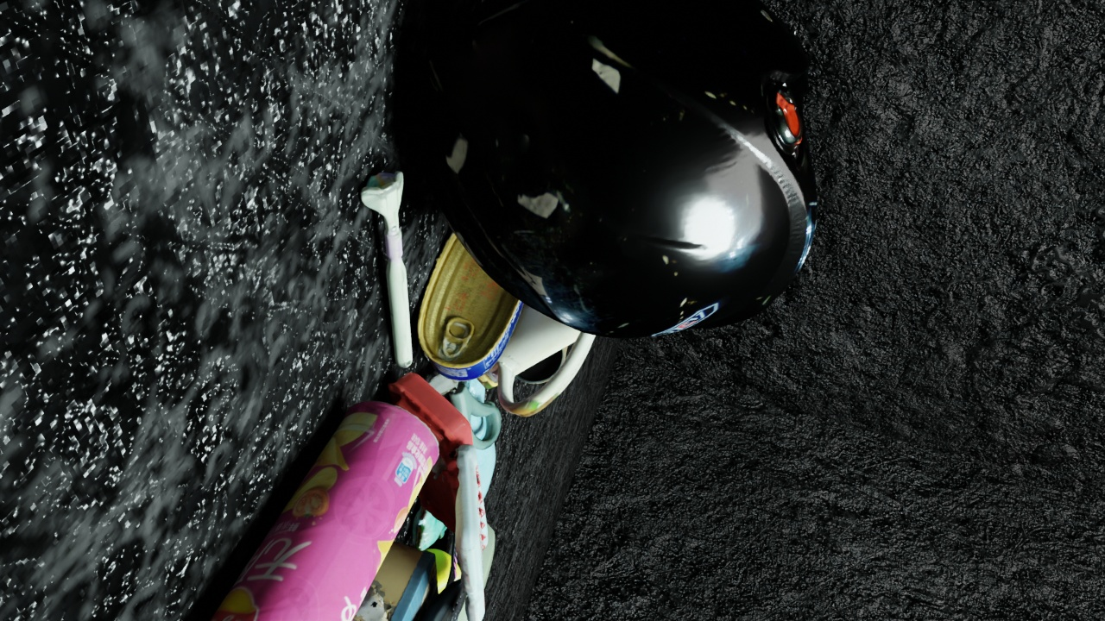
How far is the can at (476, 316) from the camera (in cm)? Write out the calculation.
Edge pixels: (452, 235), (465, 380)
Physical size across the view: about 11.9 cm
Apparent size = sqrt((465 - 452)^2 + (380 - 235)^2) = 146 px
Focal length: about 790 px
Depth = focal length * physical size / apparent size = 790 * 11.9 / 146 = 64.4 cm
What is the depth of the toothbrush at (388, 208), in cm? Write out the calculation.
Edge pixels: (387, 173), (398, 365)
Physical size across the view: about 13.0 cm
Apparent size = sqrt((398 - 387)^2 + (365 - 173)^2) = 192 px
Depth = focal length * physical size / apparent size = 790 * 13.0 / 192 = 53.5 cm
